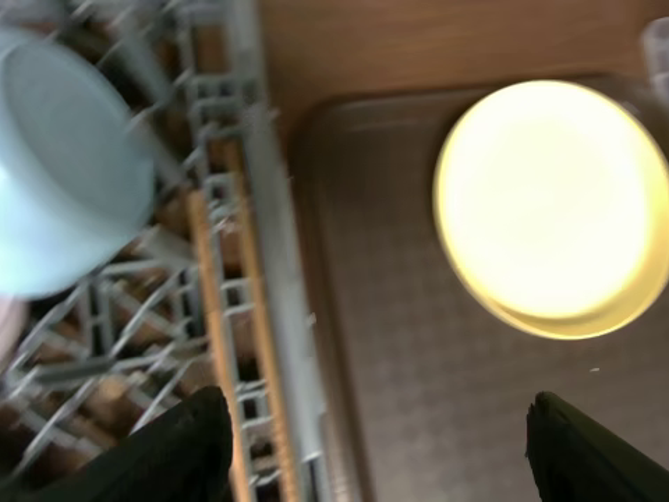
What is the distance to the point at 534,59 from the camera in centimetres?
34.4

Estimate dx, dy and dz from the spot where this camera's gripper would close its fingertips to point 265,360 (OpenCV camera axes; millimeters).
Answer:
(-49, 31, 177)

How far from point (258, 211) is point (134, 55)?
0.392 ft

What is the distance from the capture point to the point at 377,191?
1.025 ft

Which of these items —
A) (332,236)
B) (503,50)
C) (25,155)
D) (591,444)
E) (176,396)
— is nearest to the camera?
(591,444)

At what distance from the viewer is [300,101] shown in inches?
12.68

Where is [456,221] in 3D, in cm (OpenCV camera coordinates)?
(8.6, -2.1, 31.0)

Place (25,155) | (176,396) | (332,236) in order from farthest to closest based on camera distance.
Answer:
(332,236) > (176,396) > (25,155)

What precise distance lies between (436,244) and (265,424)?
0.159 meters

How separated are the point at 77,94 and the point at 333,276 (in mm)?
168

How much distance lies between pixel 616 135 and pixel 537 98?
7.1 cm

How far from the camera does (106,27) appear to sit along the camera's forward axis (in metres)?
0.303

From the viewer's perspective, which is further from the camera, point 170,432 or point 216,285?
point 216,285

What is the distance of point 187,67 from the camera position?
0.300 meters

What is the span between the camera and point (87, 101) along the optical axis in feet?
0.711

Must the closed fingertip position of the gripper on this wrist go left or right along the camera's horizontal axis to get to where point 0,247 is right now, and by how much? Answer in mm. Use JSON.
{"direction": "left", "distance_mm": 134}

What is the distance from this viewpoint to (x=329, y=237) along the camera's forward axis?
0.304 meters

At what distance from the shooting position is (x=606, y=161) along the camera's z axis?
0.329 m

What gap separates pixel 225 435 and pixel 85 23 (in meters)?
0.302

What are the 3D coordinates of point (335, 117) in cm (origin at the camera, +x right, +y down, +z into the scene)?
(0.1, -9.3, 31.7)

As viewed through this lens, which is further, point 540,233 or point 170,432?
point 540,233

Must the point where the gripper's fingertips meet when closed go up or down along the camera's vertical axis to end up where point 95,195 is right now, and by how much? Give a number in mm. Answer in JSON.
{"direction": "up", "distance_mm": 57}

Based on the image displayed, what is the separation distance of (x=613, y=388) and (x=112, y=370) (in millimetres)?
328

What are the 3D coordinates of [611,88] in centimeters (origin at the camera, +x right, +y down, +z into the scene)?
(22.1, -13.0, 33.9)

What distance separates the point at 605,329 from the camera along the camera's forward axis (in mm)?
296

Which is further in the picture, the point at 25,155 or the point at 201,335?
the point at 201,335

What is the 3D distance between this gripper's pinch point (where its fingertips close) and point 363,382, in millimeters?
202
